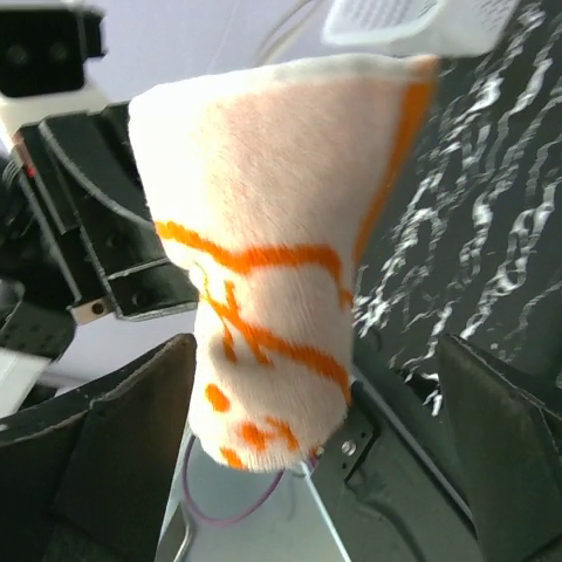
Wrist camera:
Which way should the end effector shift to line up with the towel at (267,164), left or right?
For the towel at (267,164), it's left.
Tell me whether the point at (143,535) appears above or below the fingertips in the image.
In the image, the point at (143,535) is below the fingertips.
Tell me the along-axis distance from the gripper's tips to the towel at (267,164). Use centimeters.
The towel at (267,164) is 1.7cm ahead.
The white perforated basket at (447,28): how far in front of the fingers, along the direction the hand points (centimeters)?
40.4cm ahead.
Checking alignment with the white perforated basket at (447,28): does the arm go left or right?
For the white perforated basket at (447,28), it's right.
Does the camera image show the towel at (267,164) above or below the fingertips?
The towel at (267,164) appears above the fingertips in the camera image.
